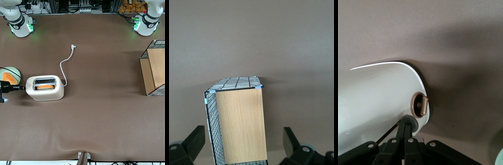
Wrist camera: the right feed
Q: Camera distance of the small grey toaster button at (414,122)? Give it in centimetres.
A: 15.5 cm
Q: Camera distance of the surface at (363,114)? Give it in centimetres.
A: 13.3 cm
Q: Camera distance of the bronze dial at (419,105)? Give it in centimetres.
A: 20.2 cm
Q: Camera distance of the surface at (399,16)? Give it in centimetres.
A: 21.5 cm
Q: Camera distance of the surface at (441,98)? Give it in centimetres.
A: 23.2 cm
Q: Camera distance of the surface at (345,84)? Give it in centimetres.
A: 15.3 cm
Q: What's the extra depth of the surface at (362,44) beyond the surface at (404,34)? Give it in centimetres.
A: 6.3 cm
